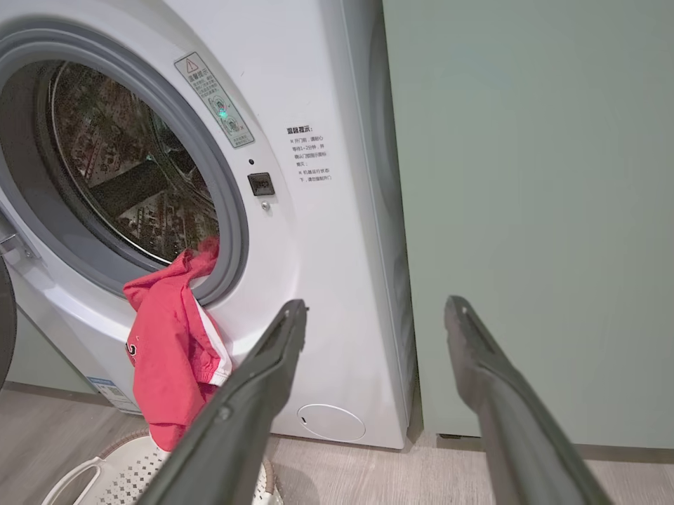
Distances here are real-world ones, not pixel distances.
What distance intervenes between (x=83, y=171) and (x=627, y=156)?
30.63 inches

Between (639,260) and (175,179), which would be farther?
(175,179)

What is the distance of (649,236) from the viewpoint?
0.829 feet

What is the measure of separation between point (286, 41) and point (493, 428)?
272 millimetres

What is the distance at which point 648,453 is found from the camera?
0.460 metres

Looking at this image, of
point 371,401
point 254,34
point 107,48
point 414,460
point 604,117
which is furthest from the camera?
point 414,460

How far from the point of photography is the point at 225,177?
355 mm

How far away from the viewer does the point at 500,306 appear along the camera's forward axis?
1.086ft

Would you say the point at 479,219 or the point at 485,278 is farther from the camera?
the point at 485,278

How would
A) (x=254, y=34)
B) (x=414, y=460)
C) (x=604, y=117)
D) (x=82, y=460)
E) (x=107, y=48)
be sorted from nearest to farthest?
(x=604, y=117), (x=254, y=34), (x=107, y=48), (x=414, y=460), (x=82, y=460)

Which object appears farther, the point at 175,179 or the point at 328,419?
the point at 175,179

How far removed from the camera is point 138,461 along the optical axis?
0.546 meters

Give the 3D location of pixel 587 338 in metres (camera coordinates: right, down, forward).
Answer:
(0.259, 0.090, 0.325)

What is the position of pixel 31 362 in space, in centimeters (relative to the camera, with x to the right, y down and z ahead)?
(-60.2, 21.8, 70.9)

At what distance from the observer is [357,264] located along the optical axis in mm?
346

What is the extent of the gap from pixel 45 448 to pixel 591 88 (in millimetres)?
1077

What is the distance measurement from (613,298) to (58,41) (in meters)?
0.566

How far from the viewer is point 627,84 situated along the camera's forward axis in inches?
8.00

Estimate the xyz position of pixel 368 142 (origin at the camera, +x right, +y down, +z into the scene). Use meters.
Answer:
(0.027, -0.091, 0.285)

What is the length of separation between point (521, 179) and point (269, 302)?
32.1cm

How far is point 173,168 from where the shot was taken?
821 mm

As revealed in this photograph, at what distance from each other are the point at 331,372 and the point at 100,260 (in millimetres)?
375

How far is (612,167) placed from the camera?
233 millimetres
